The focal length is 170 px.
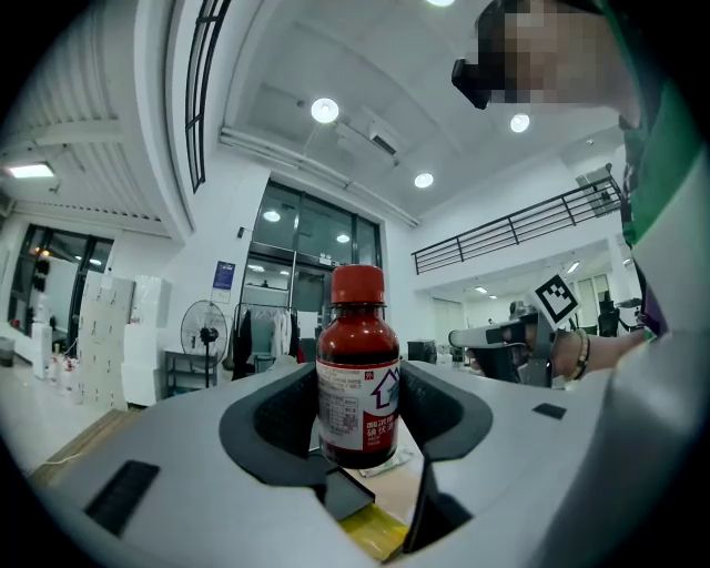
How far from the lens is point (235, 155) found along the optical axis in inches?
111.02

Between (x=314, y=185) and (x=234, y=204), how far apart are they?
2.14 m

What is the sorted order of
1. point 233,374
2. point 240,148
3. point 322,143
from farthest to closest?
point 322,143 → point 240,148 → point 233,374

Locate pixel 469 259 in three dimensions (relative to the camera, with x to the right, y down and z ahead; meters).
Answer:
(3.439, -0.688, 4.437)

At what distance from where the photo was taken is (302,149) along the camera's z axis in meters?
3.95

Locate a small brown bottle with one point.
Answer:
(357, 382)

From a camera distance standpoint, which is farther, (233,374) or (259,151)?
(259,151)

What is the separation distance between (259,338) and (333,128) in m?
5.24

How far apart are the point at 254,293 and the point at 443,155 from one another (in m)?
6.34

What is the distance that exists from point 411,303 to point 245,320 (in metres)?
4.72

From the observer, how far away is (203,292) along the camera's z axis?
217.7 centimetres

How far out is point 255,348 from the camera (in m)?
2.68

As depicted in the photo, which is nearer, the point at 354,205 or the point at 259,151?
the point at 259,151

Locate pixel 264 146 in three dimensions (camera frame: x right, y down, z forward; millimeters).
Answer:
(-2077, -3095, 2929)

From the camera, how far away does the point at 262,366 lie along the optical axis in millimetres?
2783

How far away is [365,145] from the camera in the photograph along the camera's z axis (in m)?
3.57

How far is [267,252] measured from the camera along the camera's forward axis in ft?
10.64

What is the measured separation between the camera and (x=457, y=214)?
496.8 cm
